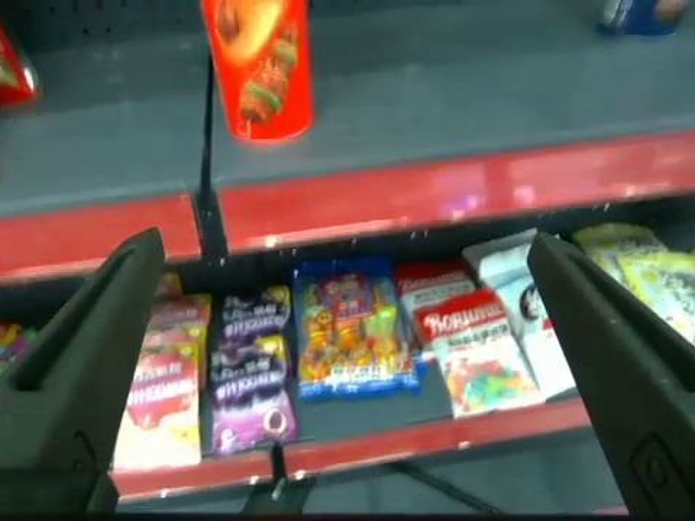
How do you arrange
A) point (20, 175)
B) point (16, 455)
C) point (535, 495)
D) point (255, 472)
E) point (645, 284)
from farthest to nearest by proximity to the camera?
point (535, 495) > point (645, 284) > point (255, 472) > point (20, 175) > point (16, 455)

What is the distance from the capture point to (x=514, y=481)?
95.0cm

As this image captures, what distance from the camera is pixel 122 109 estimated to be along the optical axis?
38.4 cm

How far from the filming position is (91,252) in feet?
0.981

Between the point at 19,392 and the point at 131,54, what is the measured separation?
18.92 inches

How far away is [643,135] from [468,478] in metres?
0.798

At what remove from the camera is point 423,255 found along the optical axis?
81.7 cm

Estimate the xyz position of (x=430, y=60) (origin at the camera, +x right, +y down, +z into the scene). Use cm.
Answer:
(7.3, -17.9, 43.2)

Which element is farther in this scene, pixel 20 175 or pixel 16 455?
pixel 20 175

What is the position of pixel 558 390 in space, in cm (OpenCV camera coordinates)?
(28.0, 17.4, 65.4)

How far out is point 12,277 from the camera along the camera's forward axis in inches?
11.78

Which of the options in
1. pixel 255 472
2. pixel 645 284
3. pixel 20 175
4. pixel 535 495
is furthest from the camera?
pixel 535 495

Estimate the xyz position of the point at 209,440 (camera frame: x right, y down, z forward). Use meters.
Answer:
(-0.177, 0.230, 0.589)

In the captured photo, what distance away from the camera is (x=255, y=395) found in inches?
24.38

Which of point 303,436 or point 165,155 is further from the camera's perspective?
point 303,436

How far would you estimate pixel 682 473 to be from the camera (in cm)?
7.7

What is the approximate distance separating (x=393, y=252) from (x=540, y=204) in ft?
1.512

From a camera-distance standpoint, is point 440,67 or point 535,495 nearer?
point 440,67

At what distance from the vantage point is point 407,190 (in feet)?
1.041

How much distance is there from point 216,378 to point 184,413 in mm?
63

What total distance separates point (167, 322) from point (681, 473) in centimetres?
69.5

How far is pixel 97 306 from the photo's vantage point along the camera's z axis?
0.095 m

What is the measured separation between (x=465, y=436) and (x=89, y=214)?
0.544 meters
